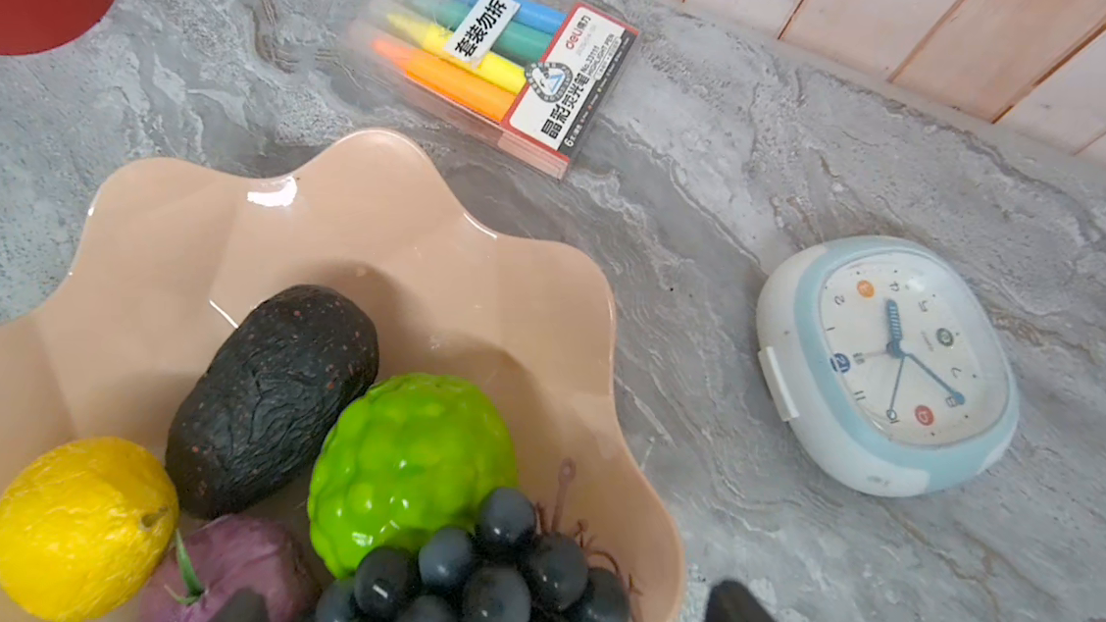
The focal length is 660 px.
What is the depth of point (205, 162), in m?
0.328
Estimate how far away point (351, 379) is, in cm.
23.4
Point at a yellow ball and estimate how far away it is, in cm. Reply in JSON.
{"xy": [80, 524], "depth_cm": 19.5}
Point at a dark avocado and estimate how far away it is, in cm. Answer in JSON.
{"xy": [296, 361], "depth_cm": 22.9}
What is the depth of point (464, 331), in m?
0.276
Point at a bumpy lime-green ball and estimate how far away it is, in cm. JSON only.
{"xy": [421, 450], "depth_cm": 20.6}
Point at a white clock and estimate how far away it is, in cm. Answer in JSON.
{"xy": [878, 340], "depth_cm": 28.0}
